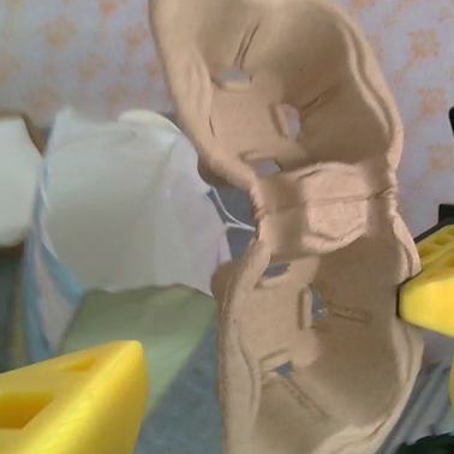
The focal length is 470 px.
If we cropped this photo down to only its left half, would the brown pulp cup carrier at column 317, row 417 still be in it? No
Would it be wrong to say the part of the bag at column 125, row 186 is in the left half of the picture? No
